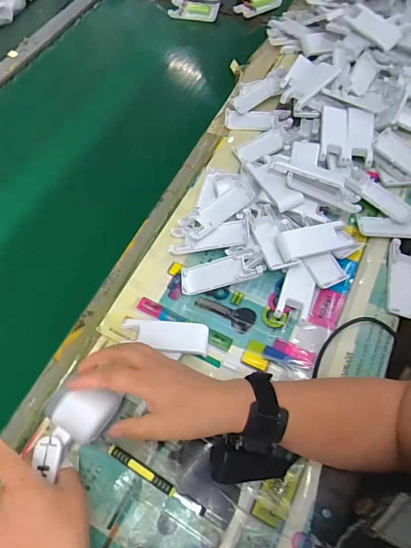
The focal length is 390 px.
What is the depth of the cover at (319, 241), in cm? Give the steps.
Edge pixels: (279, 252), (349, 235)
Actual size across the line of sight ~ 9.2 cm
Size in pixels = sqrt((349 - 279)**2 + (252 - 235)**2) = 72 px
Distance from the camera = focal length * actual size / size in pixels = 390 * 9.2 / 72 = 49.8 cm
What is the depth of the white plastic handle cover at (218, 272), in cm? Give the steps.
Edge pixels: (181, 284), (263, 259)
Actual size across the line of sight ~ 10.7 cm
Size in pixels = sqrt((263 - 181)**2 + (284 - 259)**2) = 86 px
Distance from the camera = focal length * actual size / size in pixels = 390 * 10.7 / 86 = 48.5 cm
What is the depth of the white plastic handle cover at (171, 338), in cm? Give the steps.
Edge pixels: (122, 327), (208, 336)
Actual size across the line of sight ~ 10.2 cm
Size in pixels = sqrt((208 - 122)**2 + (336 - 327)**2) = 86 px
Distance from the camera = focal length * actual size / size in pixels = 390 * 10.2 / 86 = 46.3 cm
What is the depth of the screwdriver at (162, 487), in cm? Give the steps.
Edge pixels: (109, 449), (227, 525)
Actual size across the line of sight ~ 14.1 cm
Size in pixels = sqrt((227 - 109)**2 + (525 - 449)**2) = 140 px
Distance from the camera = focal length * actual size / size in pixels = 390 * 14.1 / 140 = 39.3 cm
